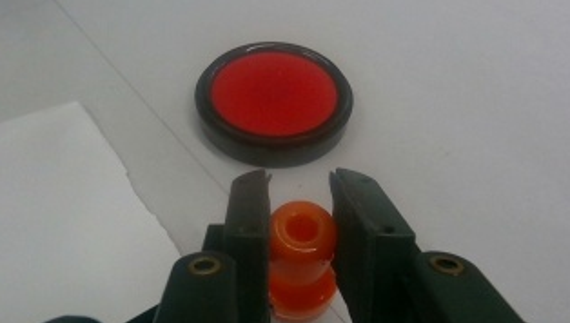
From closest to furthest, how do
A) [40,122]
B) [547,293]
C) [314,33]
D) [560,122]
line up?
[547,293]
[40,122]
[560,122]
[314,33]

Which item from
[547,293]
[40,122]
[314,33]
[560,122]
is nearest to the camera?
[547,293]

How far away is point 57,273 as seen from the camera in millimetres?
129

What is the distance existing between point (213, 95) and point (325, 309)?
0.326ft

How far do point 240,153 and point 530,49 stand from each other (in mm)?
177

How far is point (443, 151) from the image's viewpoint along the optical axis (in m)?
0.18

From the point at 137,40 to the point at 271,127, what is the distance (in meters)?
0.10

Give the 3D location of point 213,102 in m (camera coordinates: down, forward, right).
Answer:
(-0.025, 0.168, -0.031)

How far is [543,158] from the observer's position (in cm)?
17.6

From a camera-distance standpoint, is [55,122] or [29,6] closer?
[55,122]

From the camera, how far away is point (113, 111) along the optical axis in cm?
17.9

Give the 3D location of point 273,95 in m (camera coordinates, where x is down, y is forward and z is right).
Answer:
(-0.029, 0.173, -0.005)

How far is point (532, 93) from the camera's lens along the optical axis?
0.20m

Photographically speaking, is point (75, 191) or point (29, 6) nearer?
point (75, 191)

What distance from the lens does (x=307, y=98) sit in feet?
0.57

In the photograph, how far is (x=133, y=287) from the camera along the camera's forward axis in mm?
128

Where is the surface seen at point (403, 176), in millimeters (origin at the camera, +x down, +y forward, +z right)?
(7, 165, 49)

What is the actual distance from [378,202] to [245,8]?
18.7cm

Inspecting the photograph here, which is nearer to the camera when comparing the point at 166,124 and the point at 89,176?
the point at 89,176

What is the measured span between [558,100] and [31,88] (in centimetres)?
25.7

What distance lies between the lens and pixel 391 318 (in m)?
0.08

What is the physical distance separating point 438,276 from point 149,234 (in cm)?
10.5

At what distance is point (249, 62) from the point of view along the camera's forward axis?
0.19 metres
